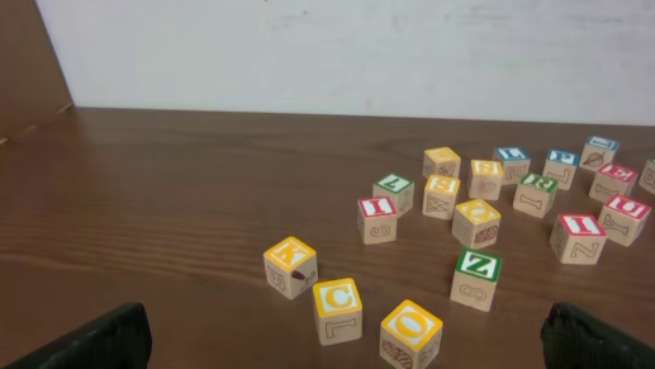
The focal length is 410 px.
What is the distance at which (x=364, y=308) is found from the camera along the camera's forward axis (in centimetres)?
30.7

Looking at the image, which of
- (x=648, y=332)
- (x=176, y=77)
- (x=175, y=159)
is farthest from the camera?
(x=176, y=77)

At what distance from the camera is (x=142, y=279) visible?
343mm

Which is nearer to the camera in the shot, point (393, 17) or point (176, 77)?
point (393, 17)

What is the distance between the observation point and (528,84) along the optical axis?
557 mm

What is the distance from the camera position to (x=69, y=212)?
0.431 m

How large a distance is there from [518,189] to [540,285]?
108 mm

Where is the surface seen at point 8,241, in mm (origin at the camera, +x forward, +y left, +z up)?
(394, 299, -53)

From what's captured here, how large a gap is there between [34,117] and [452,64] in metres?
0.620

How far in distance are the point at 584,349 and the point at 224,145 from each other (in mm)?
517

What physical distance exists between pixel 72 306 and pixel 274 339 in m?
0.163

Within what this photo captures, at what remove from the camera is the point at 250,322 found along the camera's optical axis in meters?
0.301

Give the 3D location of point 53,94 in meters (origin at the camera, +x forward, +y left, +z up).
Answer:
(0.658, 0.430, 0.142)

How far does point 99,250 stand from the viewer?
14.84 inches

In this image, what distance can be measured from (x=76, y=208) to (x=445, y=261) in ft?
1.231

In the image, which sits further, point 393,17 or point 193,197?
point 393,17

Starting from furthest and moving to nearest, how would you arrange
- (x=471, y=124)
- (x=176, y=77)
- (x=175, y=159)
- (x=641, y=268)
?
(x=176, y=77) → (x=471, y=124) → (x=175, y=159) → (x=641, y=268)

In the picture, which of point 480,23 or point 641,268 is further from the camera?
point 480,23

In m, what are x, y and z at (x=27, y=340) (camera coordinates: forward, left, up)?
(0.296, 0.212, -0.110)

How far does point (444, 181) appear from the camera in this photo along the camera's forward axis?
394mm

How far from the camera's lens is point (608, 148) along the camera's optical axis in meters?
0.440

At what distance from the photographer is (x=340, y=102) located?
2.025ft

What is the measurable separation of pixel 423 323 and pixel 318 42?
0.435m
